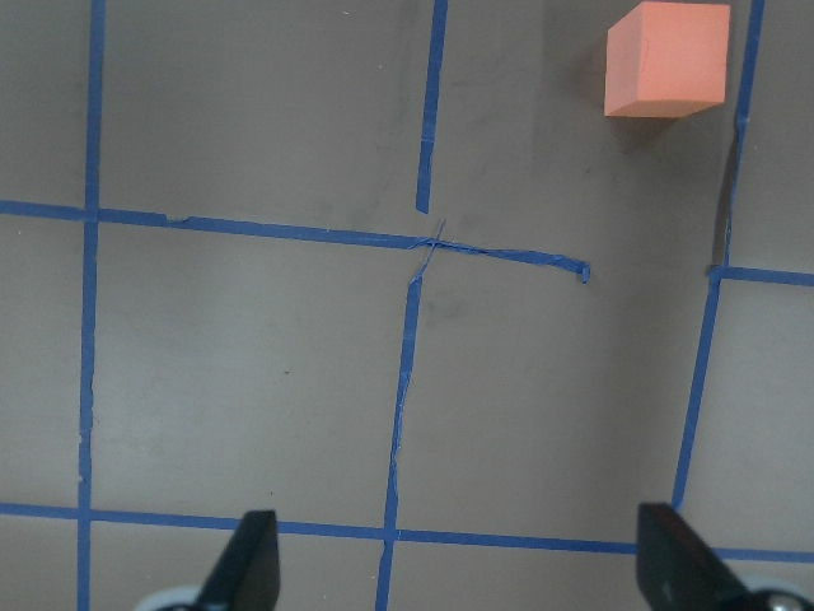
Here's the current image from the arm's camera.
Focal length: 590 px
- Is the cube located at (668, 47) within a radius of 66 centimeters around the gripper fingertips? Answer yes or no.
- yes
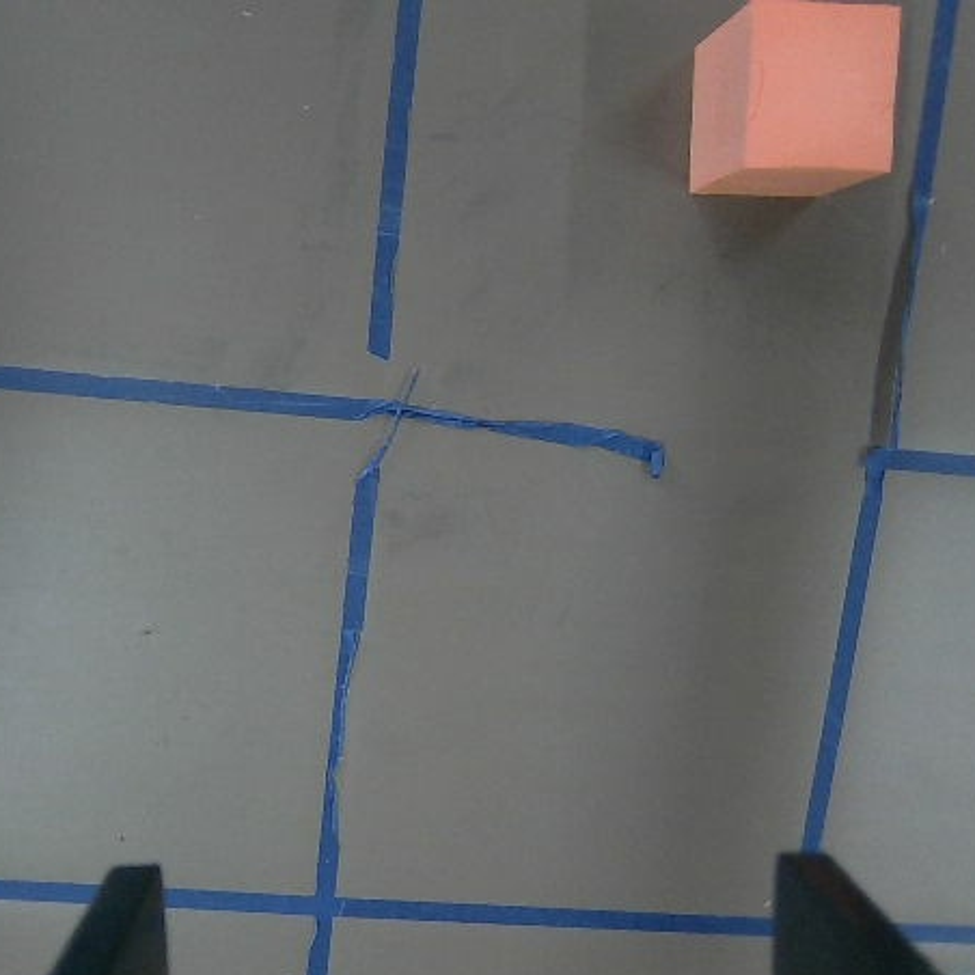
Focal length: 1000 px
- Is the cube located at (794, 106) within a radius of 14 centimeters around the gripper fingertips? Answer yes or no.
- no
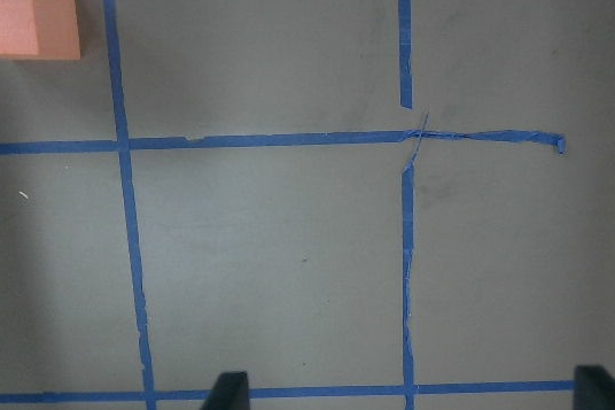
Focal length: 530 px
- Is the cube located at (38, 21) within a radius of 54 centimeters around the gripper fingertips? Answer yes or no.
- yes
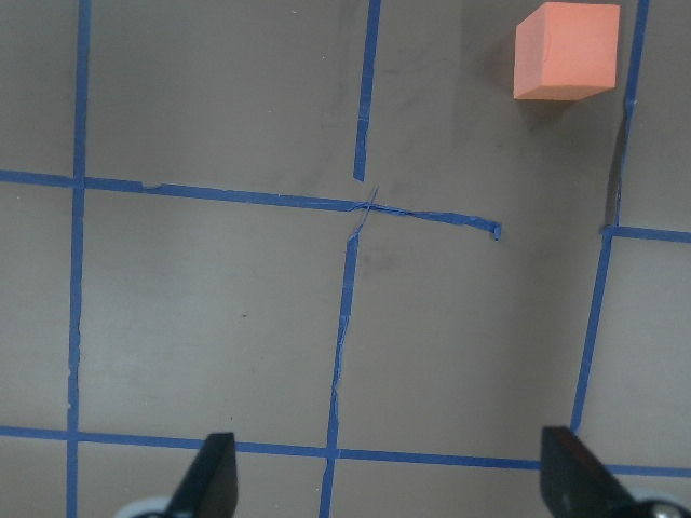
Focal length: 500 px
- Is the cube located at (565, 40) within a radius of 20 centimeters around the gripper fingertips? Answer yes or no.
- no
